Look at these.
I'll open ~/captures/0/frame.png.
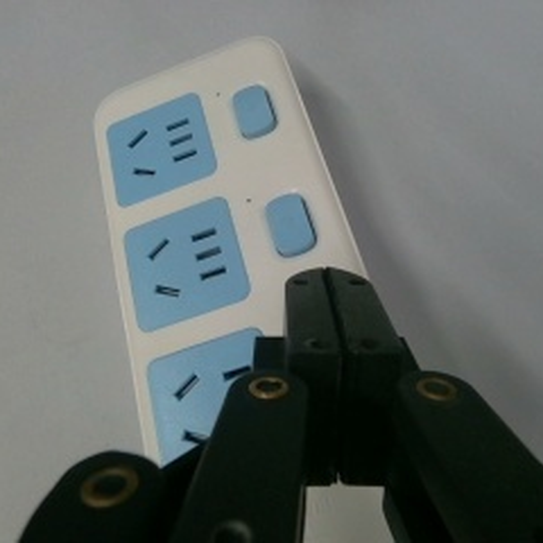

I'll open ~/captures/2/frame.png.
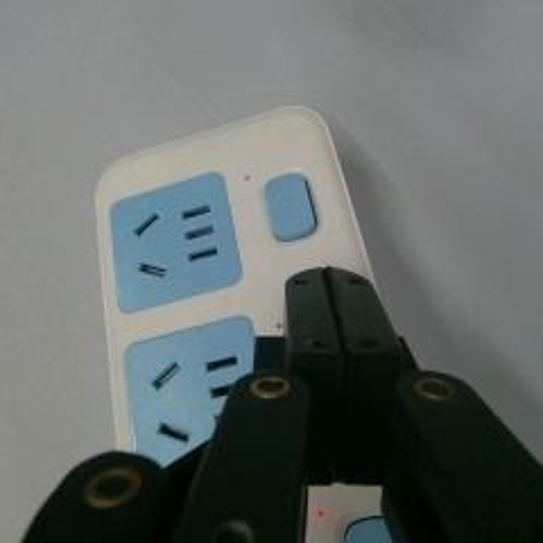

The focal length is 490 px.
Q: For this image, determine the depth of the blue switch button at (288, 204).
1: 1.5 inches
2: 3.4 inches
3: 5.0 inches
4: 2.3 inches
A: 3
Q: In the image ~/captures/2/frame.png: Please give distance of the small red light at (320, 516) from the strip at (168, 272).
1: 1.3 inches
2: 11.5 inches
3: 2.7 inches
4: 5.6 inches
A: 3
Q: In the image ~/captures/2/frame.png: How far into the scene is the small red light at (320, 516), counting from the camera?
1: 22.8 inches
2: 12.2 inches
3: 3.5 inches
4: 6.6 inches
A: 3
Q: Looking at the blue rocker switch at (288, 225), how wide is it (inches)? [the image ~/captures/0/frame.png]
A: 0.5 inches
